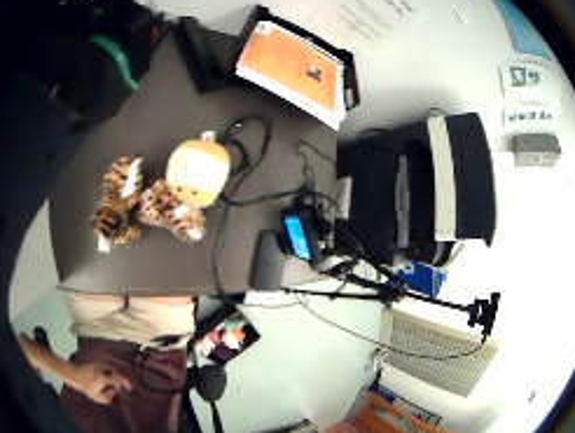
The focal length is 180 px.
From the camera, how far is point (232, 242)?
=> 39.7 centimetres from the camera.
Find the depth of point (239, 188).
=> Looks like 40.6 centimetres.
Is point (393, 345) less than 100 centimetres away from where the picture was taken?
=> No.
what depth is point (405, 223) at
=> About 67.8 centimetres.
